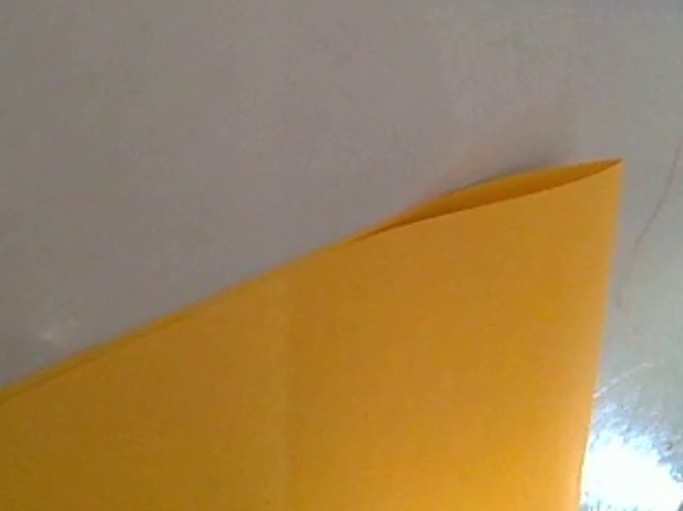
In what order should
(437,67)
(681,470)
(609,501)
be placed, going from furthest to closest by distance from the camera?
(681,470)
(609,501)
(437,67)

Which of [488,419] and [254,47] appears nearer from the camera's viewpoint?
[254,47]

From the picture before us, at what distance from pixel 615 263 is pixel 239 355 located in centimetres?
6.9

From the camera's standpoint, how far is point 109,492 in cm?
6.9

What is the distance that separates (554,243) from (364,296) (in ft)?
0.102

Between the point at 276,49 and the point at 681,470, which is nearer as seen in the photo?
the point at 276,49

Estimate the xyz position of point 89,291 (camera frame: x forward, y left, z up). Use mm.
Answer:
(62, 19, -3)

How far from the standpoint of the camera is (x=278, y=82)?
0.070m

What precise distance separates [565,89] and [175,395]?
5.8 cm

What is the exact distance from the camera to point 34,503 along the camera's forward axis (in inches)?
2.52

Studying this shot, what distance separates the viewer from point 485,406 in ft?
0.346

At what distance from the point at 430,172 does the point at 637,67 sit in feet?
0.131

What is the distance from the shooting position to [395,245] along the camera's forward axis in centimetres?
8.6

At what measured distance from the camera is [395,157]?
0.083m

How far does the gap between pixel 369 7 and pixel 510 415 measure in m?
0.057

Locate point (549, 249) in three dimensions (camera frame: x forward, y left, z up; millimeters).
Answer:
(105, -24, 1)

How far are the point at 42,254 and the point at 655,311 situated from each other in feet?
0.354

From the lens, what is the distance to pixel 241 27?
0.066 meters

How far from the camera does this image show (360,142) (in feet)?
0.260

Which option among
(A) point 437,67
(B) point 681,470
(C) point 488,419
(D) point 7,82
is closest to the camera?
(D) point 7,82

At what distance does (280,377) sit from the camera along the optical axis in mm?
80

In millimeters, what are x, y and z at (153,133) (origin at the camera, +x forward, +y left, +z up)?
(63, 14, 9)

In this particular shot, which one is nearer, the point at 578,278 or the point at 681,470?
the point at 578,278
